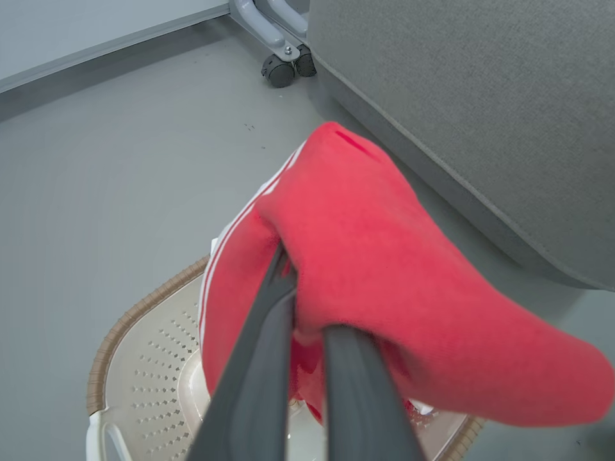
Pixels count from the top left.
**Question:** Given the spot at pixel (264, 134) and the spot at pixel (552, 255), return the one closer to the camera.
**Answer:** The spot at pixel (552, 255), I think.

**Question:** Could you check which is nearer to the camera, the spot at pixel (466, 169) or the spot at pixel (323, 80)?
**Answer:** the spot at pixel (466, 169)

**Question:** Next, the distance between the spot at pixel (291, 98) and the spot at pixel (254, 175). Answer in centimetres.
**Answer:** Straight line: 19.8cm.

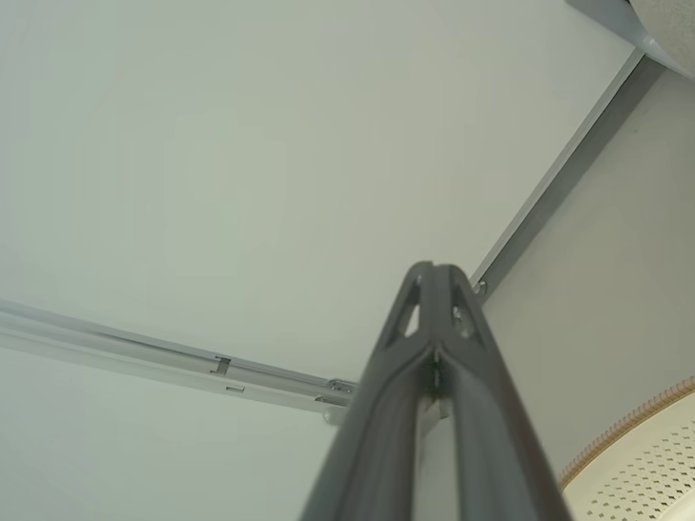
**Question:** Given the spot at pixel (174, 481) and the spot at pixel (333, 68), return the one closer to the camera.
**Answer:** The spot at pixel (333, 68), I think.

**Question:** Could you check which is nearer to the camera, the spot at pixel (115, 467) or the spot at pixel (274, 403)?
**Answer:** the spot at pixel (115, 467)

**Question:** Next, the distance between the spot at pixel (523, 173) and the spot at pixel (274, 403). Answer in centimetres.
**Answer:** Straight line: 69.7cm.

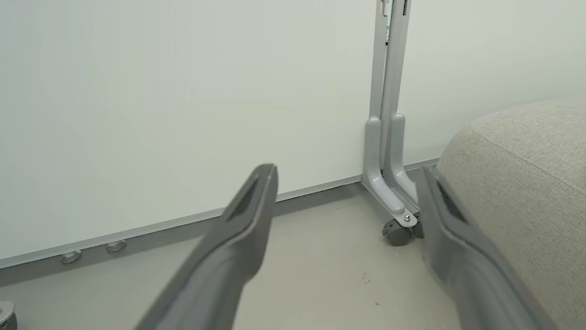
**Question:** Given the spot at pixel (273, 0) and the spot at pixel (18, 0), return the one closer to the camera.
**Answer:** The spot at pixel (18, 0), I think.

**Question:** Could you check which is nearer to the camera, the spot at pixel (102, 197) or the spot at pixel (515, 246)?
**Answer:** the spot at pixel (515, 246)

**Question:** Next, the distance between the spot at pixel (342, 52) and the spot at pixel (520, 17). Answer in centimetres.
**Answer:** Straight line: 50.1cm.

